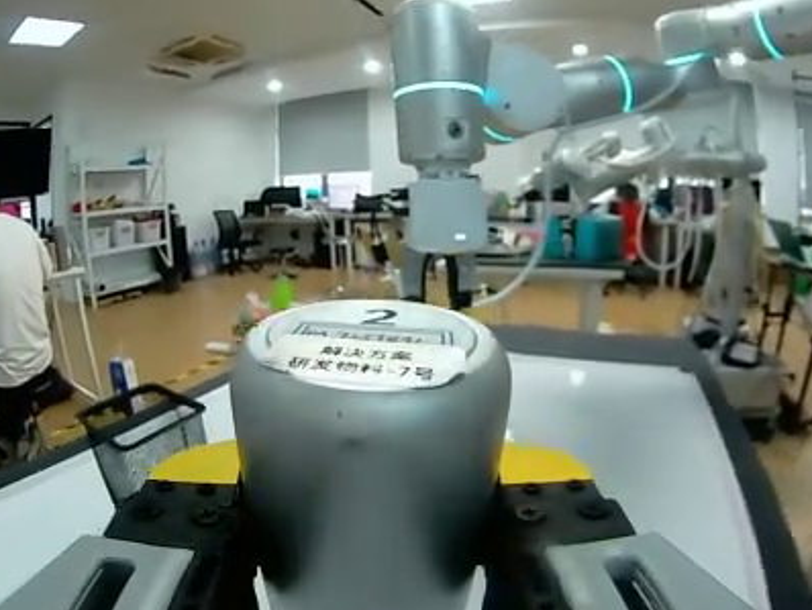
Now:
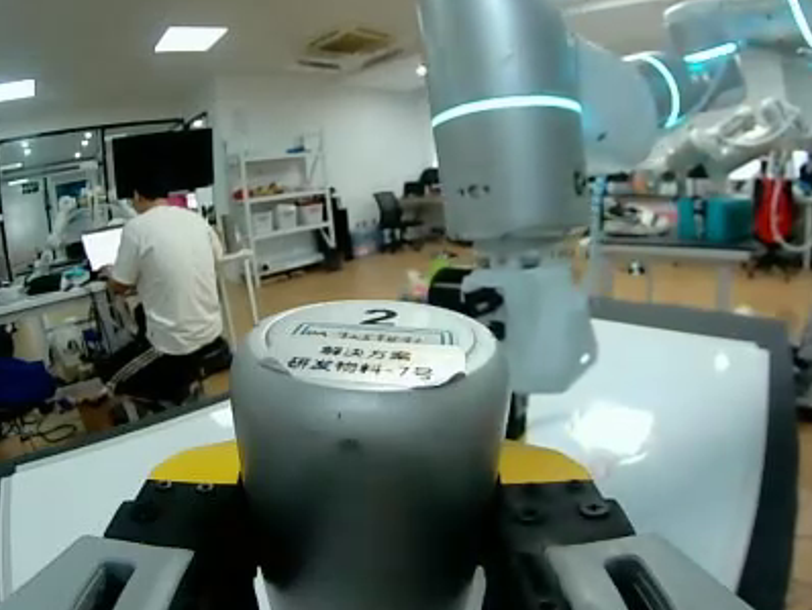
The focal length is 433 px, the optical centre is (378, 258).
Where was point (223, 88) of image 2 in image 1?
[71, 90]
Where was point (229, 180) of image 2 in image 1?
[68, 190]
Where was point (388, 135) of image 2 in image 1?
[230, 151]
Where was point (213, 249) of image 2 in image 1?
[42, 266]
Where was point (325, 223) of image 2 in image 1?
[163, 241]
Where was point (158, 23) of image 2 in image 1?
[17, 10]
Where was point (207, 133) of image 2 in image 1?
[45, 136]
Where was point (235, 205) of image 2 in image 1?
[73, 218]
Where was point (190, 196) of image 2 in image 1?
[25, 205]
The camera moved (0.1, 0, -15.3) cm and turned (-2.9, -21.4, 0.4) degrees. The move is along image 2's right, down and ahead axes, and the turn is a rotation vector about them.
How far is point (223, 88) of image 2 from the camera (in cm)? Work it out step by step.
In image 1: (71, 90)
Lens distortion: too large to triangulate
Depth by eye: about 478.7 cm
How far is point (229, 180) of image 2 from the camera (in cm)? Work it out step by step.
In image 1: (68, 190)
Lens distortion: too large to triangulate
Depth by eye: about 495.7 cm
